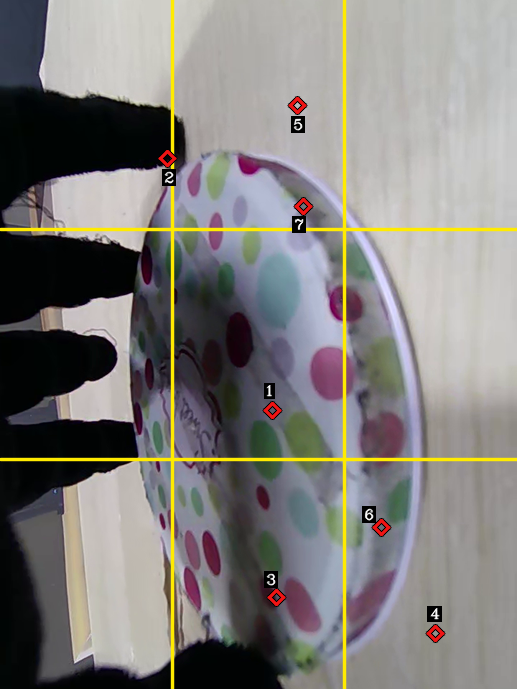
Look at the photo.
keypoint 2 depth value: 5.2 inches
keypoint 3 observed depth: 2.7 inches
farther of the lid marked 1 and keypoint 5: keypoint 5
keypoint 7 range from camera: 2.5 inches
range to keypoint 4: 2.5 inches
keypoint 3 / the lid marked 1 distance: 1.4 inches
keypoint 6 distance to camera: 2.1 inches
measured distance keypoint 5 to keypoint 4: 4.1 inches
